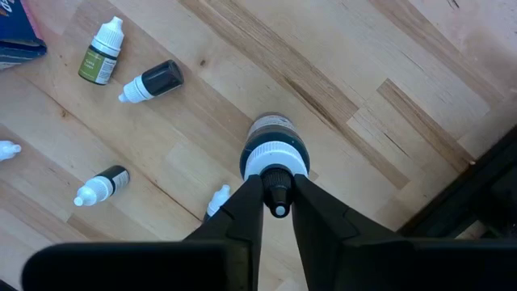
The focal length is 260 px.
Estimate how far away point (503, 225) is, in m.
0.180
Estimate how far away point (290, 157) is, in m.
0.110
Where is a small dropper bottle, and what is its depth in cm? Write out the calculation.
Position in the image: (160, 79)
Edge pixels: (119, 100), (179, 70)
Apparent size = √((179 − 119)² + (100 − 70)²) = 67 px
True size ≈ 5.0 cm
Distance = focal length × true size ÷ apparent size = 260 × 5.0 ÷ 67 = 19.4 cm
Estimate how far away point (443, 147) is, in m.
0.195
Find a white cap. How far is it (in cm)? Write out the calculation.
Position in the image: (107, 41)
Edge pixels: (103, 51), (121, 19)
Apparent size = √((121 − 103)² + (51 − 19)²) = 37 px
True size ≈ 2.5 cm
Distance = focal length × true size ÷ apparent size = 260 × 2.5 ÷ 37 = 17.6 cm
